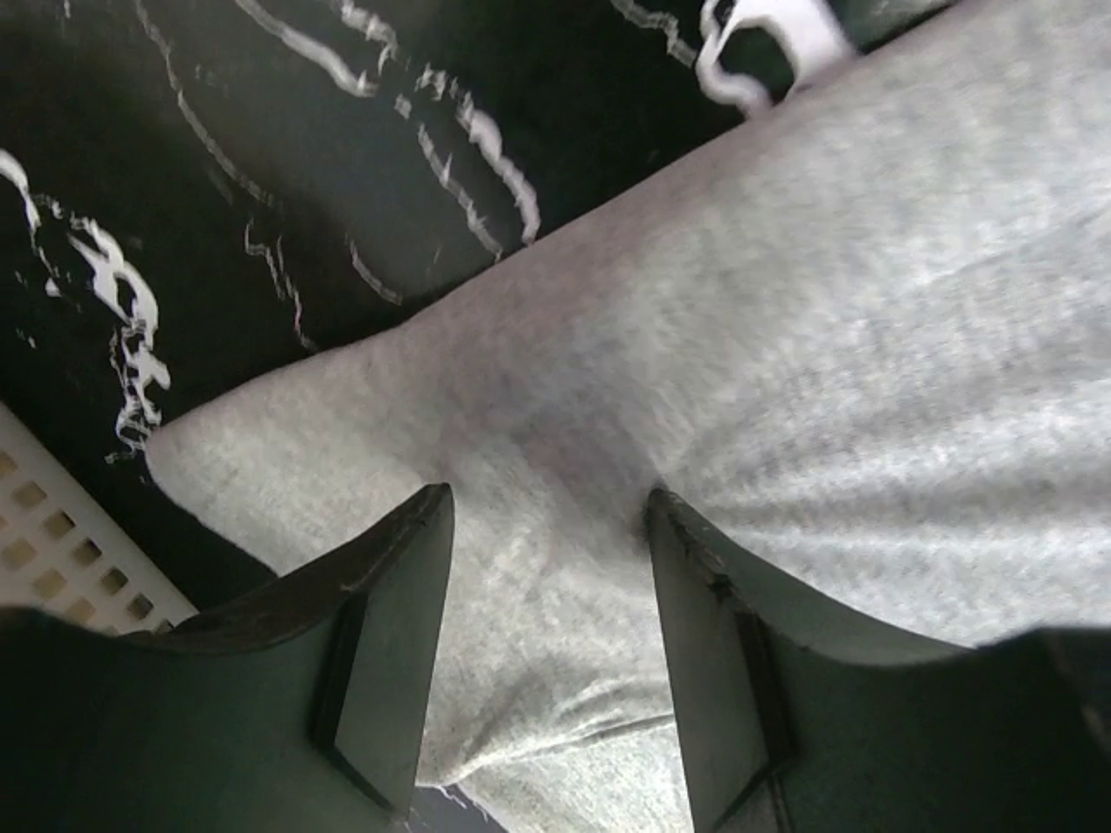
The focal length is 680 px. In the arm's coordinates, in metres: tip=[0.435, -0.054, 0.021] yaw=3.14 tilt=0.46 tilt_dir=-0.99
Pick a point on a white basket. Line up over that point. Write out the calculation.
White basket: at (72, 563)
Spot straight below the gripper: (555, 498)
Gap right in the image ≈ -0.128 m
Gap up in the image ≈ -0.031 m
Image right, in the arm's axes = (cos(yaw), sin(yaw)) = (cos(3.14), sin(3.14)) = (-1.000, 0.002)
Image up, in the arm's axes = (-sin(yaw), cos(yaw)) = (-0.002, -1.000)
Move = gap right · image right + gap up · image up = -0.128 · (-1.000, 0.002) + (-0.031) · (-0.002, -1.000) = (0.128, 0.031) m
Target = tip + move = (0.435, -0.054) + (0.128, 0.031) = (0.563, -0.023) m
Distance to move = √(0.128² + 0.031²) = 0.132 m
Lined up already (within 0.02 m)? 0.132 ≥ 0.02, so no
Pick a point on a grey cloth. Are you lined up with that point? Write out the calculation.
Grey cloth: at (835, 330)
Spot straight below the gripper: (555, 498)
Gap right in the image ≈ 0.051 m
Gap up in the image ≈ 0.045 m
Image right, in the arm's axes = (cos(yaw), sin(yaw)) = (cos(3.14), sin(3.14)) = (-1.000, 0.002)
Image up, in the arm's axes = (-sin(yaw), cos(yaw)) = (-0.002, -1.000)
Move = gap right · image right + gap up · image up = 0.051 · (-1.000, 0.002) + 0.045 · (-0.002, -1.000) = (-0.051, -0.045) m
Target = tip + move = (0.435, -0.054) + (-0.051, -0.045) = (0.384, -0.099) m
Distance to move = √((-0.051)² + (-0.045)²) = 0.068 m
Lined up (within 0.02 m)? 0.068 ≥ 0.02, so no
